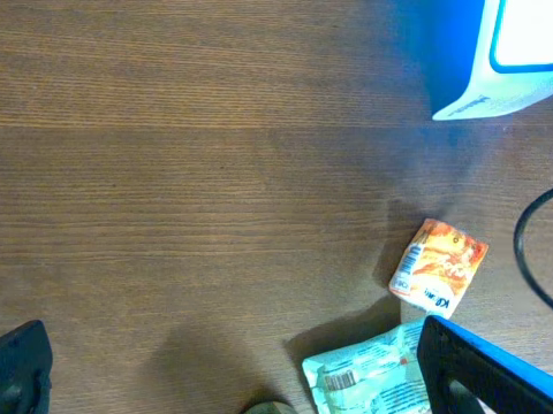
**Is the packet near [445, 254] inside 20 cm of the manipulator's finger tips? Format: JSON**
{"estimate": false}

